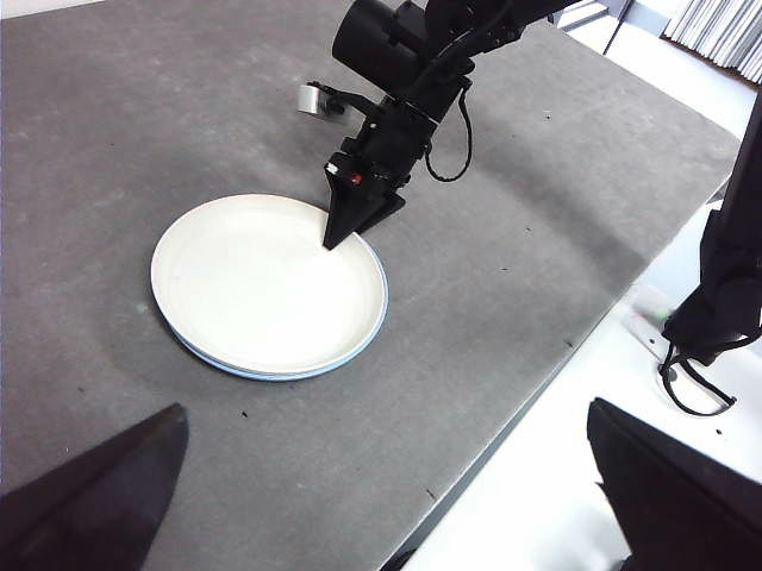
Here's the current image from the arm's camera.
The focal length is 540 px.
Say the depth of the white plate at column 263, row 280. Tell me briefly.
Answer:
About 19.9 inches from the camera.
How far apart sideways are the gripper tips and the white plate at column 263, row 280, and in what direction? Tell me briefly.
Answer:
About 4.7 inches left, I think.
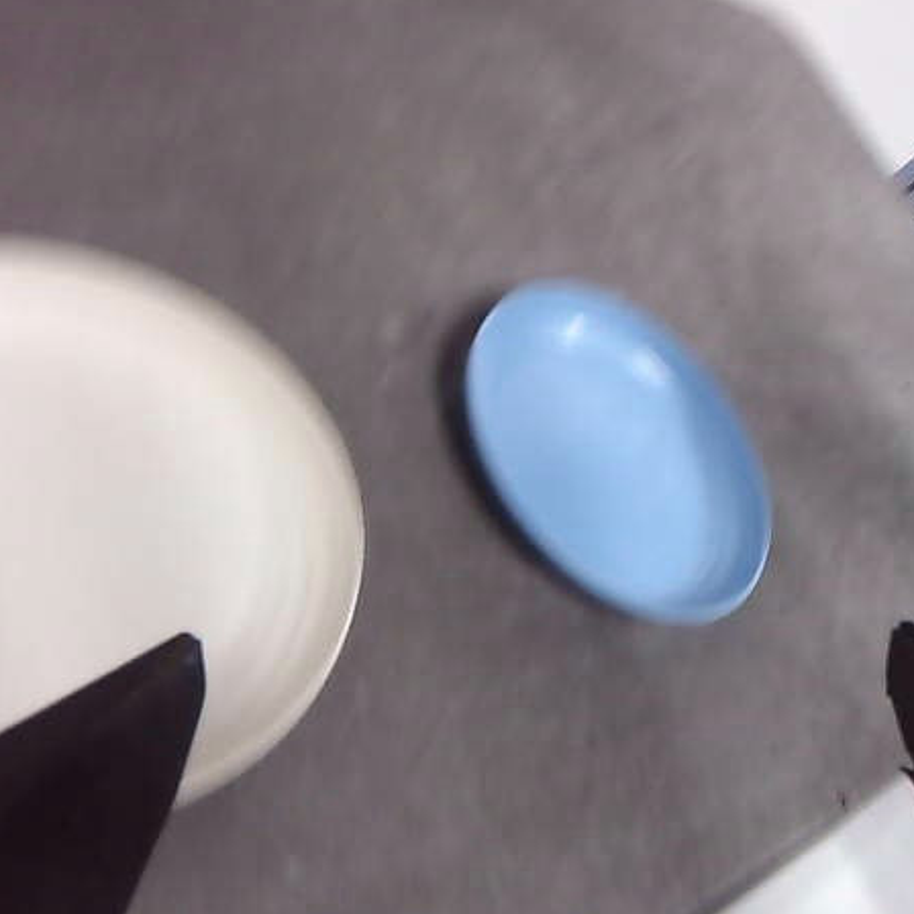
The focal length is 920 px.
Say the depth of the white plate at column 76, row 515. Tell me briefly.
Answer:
About 12.6 inches from the camera.
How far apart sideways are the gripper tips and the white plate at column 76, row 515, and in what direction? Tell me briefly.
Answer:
About 6.4 inches left, I think.
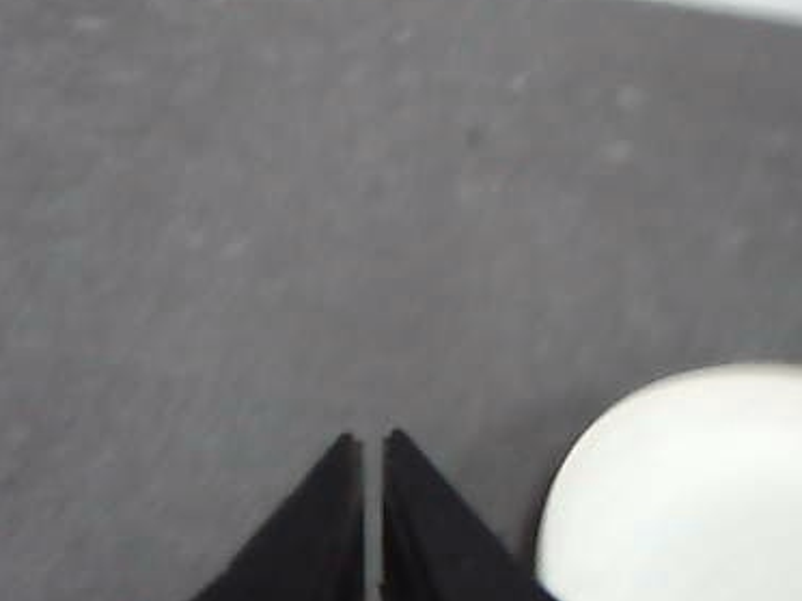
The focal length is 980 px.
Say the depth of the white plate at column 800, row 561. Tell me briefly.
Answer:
About 11.3 inches from the camera.
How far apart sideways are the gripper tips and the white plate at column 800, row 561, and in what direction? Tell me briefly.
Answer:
About 4.8 inches right, I think.
